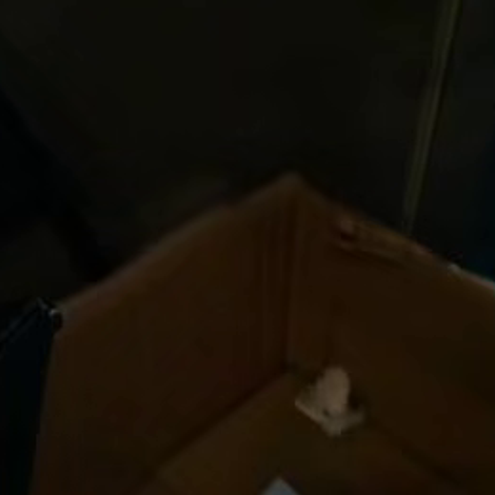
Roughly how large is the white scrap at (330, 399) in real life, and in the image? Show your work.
Physical size ≈ 3.9 cm
Opposite edges: (314, 383), (356, 425)
Size in pixels = sqrt((356 - 314)^2 + (425 - 383)^2) = 59 px
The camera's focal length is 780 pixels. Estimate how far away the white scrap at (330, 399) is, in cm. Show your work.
Depth = focal length * physical size / size in pixels = 780 * 3.9 / 59 = 51.6 cm
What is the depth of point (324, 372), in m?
0.549
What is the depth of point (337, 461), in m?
0.512
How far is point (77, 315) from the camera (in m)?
0.402
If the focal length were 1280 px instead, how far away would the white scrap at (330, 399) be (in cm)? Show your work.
Depth = focal length * physical size / size in pixels = 1280 * 3.9 / 59 = 84.6 cm
